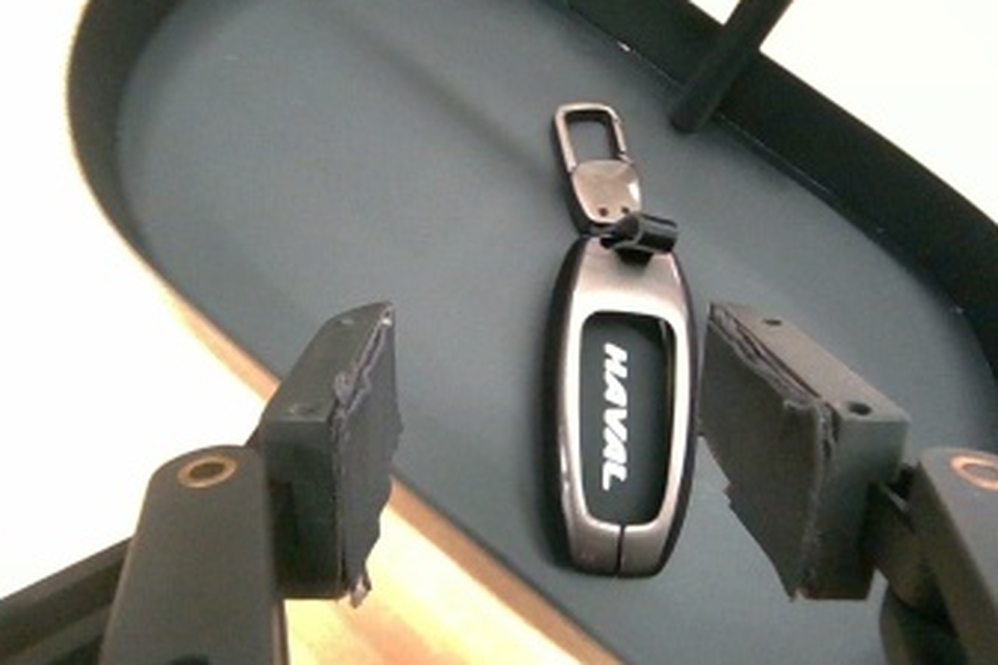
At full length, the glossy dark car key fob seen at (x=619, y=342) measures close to 5 in.
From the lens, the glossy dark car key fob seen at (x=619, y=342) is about 7 in away.
